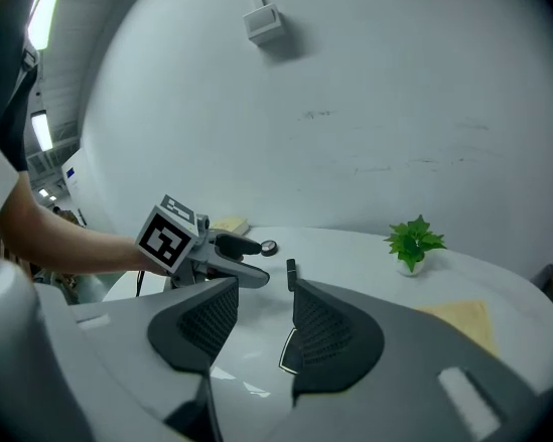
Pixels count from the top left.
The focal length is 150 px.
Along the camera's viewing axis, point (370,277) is 27 centimetres out.
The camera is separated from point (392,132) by 27 centimetres.
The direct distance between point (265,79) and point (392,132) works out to 34 centimetres.
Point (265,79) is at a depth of 29 centimetres.
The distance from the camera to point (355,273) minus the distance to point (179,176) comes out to -28 centimetres.
